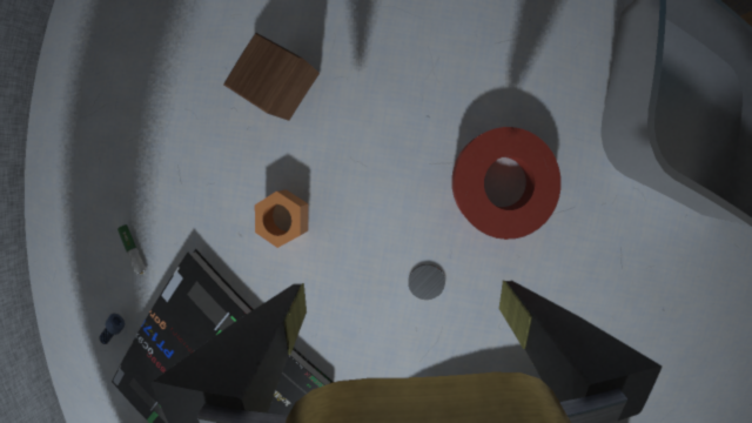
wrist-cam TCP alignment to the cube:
7 cm left, 10 cm up.
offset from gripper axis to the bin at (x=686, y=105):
22 cm right, 11 cm up.
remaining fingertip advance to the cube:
6 cm.
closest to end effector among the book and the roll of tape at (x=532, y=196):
The roll of tape.
